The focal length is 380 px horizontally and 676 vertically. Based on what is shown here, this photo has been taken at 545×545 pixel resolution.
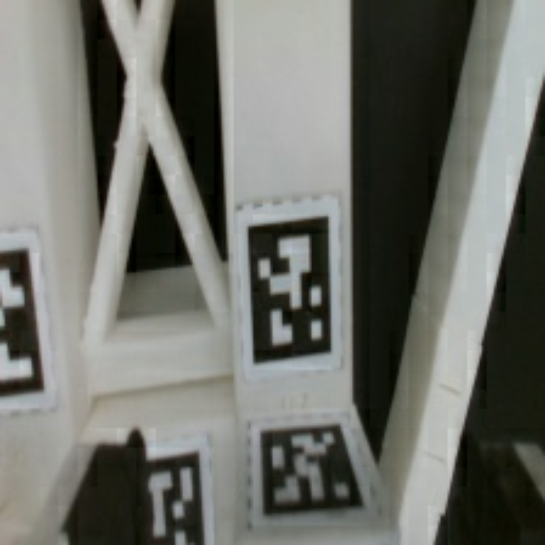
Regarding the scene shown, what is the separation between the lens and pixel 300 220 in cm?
9.0

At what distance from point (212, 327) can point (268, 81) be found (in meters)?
0.038

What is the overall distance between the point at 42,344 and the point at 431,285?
16.5 centimetres

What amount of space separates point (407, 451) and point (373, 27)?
0.386 feet

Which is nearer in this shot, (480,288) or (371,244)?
(480,288)

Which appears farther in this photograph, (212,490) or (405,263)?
(405,263)

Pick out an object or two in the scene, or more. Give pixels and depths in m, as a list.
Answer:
- white tagged bar (293,288): 0.091 m

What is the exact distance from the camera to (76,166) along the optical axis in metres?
0.099

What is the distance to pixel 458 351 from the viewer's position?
179 millimetres

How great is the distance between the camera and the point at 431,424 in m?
0.183

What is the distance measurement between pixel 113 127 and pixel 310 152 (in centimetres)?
12.7

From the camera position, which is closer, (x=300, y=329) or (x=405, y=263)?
(x=300, y=329)

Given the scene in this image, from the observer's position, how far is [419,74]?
7.42 inches

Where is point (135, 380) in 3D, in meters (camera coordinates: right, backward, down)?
(-0.038, -0.102, 0.017)

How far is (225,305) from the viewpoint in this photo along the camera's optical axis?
100mm

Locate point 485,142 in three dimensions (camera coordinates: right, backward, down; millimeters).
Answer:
(90, -166, -30)

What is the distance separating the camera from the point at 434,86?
0.623 ft

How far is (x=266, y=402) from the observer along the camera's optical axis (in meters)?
0.094
